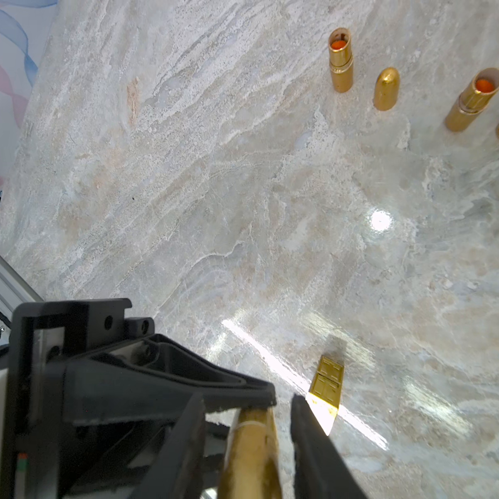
The lipstick at (250, 463) has a depth from the camera of 8 centimetres.
